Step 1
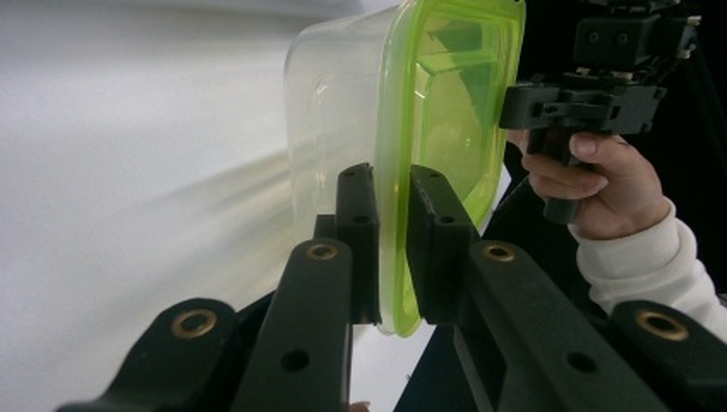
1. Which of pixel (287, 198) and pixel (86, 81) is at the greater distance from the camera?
pixel (287, 198)
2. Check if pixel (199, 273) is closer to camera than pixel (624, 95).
yes
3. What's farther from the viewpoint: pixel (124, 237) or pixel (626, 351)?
pixel (124, 237)
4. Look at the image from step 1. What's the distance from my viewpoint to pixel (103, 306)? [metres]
approximately 0.117 m
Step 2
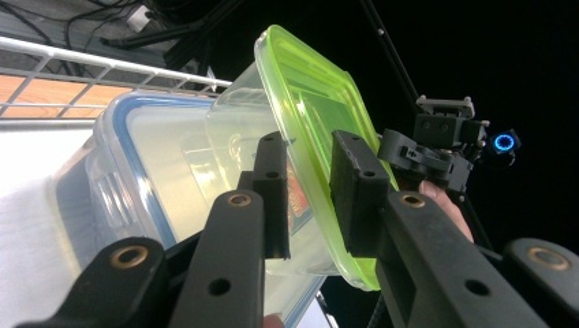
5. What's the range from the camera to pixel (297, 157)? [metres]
approximately 0.109 m
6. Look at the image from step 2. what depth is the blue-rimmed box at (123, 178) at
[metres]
approximately 0.106 m
